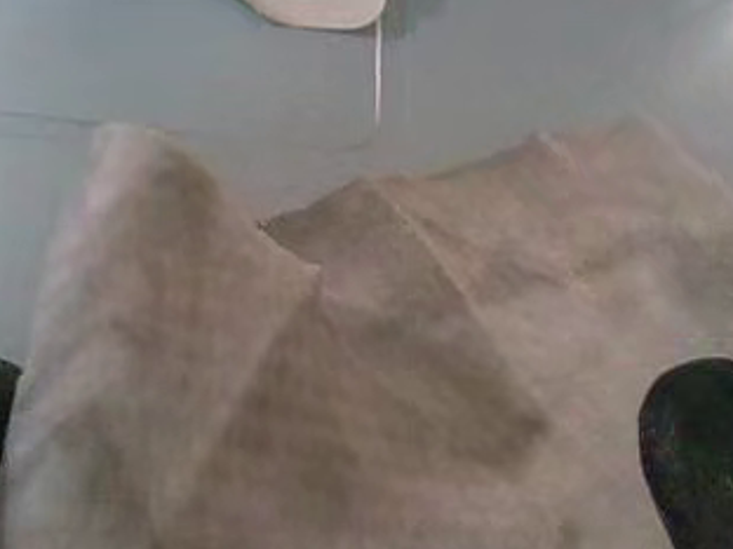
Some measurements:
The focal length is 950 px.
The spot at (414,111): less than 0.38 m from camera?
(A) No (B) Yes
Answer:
B
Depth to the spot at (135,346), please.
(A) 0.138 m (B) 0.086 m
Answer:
B
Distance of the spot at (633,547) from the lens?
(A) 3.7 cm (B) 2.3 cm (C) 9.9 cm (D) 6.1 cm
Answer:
C
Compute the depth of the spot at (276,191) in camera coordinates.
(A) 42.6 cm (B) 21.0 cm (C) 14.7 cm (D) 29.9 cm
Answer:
C
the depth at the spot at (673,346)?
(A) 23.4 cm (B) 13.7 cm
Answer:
B
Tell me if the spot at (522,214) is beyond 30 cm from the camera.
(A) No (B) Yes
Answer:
A
